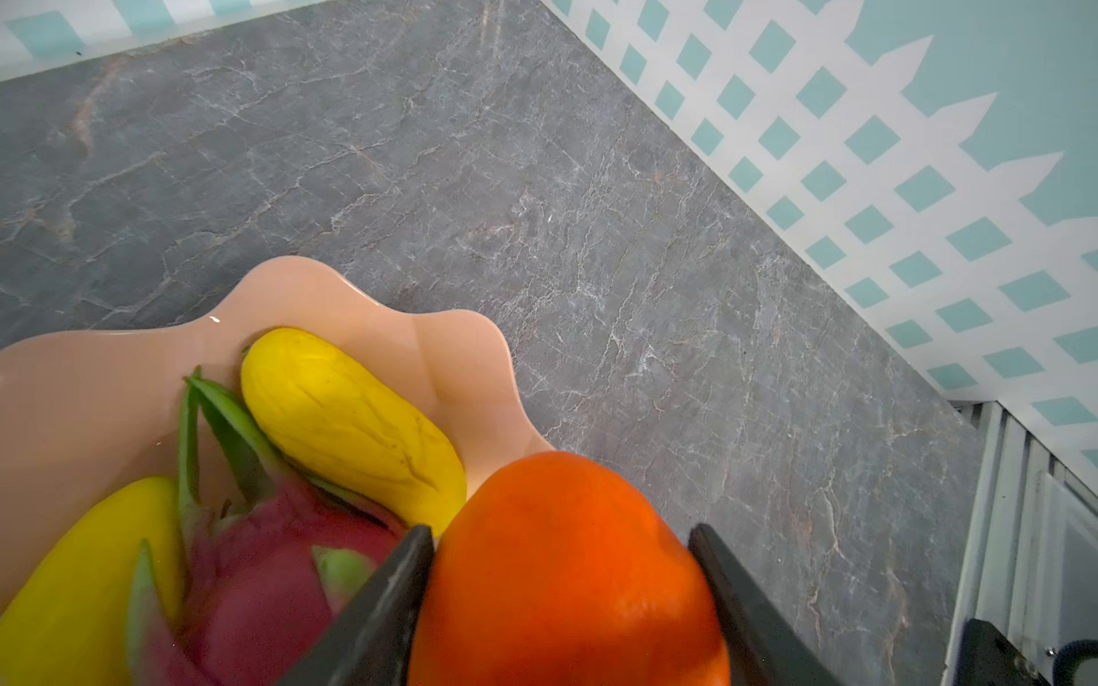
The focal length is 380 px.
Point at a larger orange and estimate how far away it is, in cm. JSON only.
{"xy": [569, 591], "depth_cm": 6.7}
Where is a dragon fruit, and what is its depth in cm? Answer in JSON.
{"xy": [287, 553], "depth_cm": 14.0}
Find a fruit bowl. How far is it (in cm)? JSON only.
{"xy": [131, 373], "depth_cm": 16.6}
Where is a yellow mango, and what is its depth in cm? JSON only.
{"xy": [333, 418], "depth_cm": 16.8}
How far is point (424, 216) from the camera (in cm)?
29.3
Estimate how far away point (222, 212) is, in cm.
25.1
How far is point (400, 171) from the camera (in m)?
0.30
